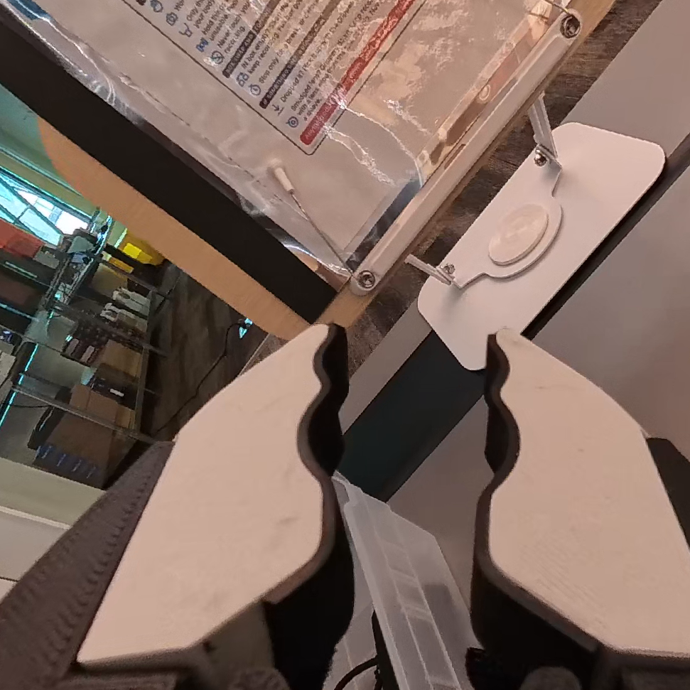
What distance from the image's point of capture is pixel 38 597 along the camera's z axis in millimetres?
73

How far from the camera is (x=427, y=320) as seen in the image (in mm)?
549

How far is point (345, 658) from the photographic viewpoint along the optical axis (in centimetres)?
42.0

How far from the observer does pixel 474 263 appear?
0.53 metres

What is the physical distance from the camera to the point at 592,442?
87 millimetres

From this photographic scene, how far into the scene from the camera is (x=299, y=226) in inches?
15.22

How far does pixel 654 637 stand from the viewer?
0.06 meters

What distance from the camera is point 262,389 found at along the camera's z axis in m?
0.11

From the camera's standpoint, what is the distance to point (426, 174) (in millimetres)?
367
